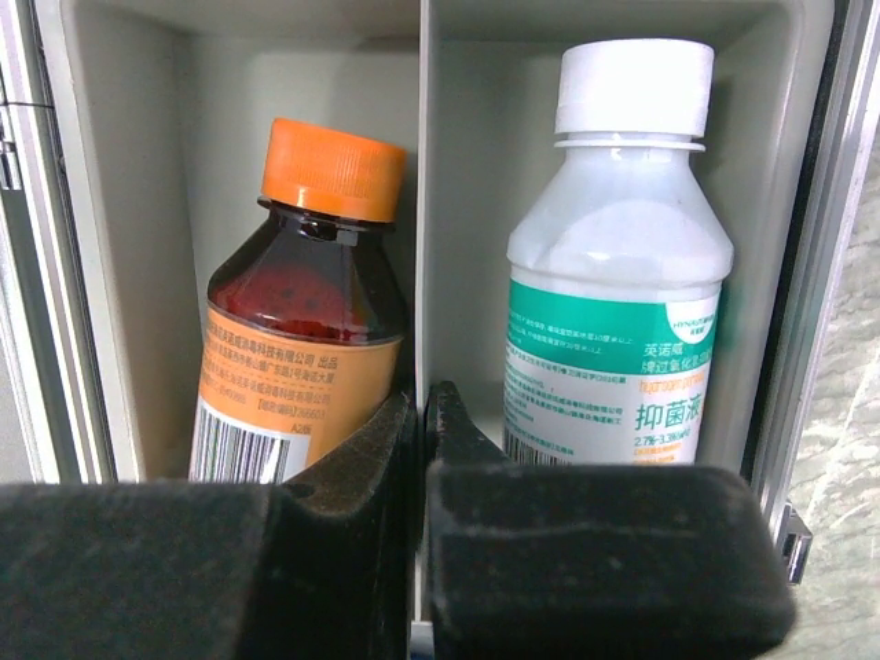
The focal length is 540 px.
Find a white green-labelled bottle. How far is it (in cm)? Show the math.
Position in the image: (622, 250)
Edge pixels: (508, 249), (732, 254)
Span in pixels = sqrt((732 - 508)^2 + (254 - 249)^2) = 224 px
Real span ≈ 4.5 cm
Depth = focal length * real span / span in pixels = 540 * 4.5 / 224 = 10.8 cm
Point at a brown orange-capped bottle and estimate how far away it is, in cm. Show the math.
Position in the image: (307, 308)
Edge pixels: (208, 296), (407, 316)
Span in pixels = sqrt((407 - 208)^2 + (316 - 296)^2) = 200 px
Real span ≈ 4.3 cm
Depth = focal length * real span / span in pixels = 540 * 4.3 / 200 = 11.6 cm
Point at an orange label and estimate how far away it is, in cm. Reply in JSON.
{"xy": [270, 385], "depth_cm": 10.8}
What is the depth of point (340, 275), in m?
0.11
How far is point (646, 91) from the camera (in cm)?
9.6
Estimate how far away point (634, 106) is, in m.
0.10
